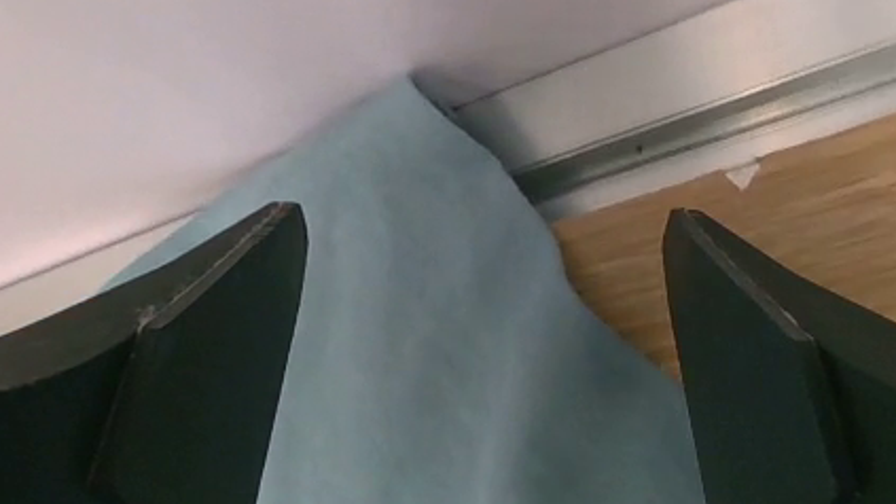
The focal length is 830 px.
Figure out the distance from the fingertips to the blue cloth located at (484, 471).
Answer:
0.048 meters
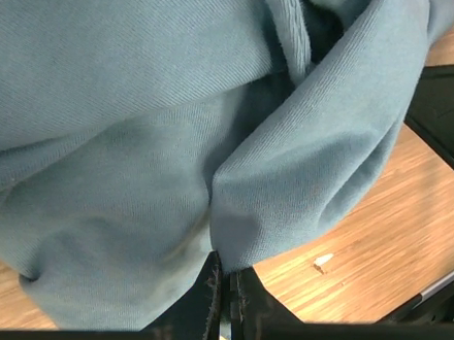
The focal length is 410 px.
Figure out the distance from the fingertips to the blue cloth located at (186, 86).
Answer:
0.065 meters
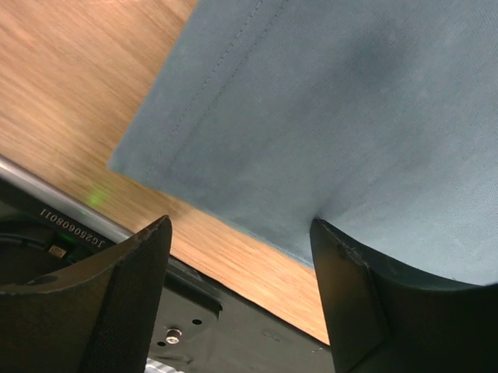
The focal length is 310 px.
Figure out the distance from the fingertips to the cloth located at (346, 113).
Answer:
0.070 meters
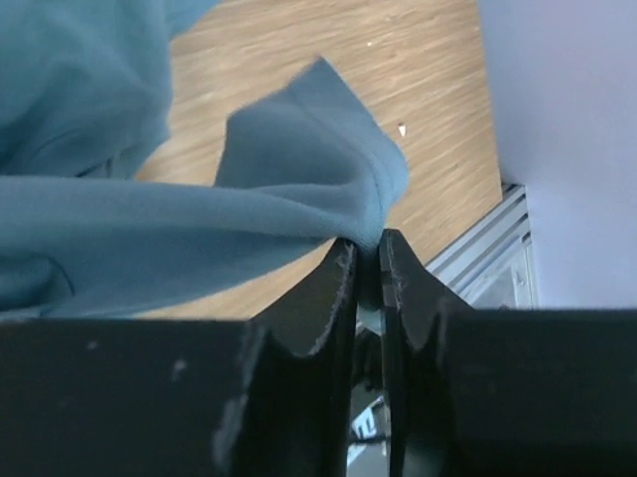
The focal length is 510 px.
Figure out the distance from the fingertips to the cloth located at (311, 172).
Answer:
0.027 meters
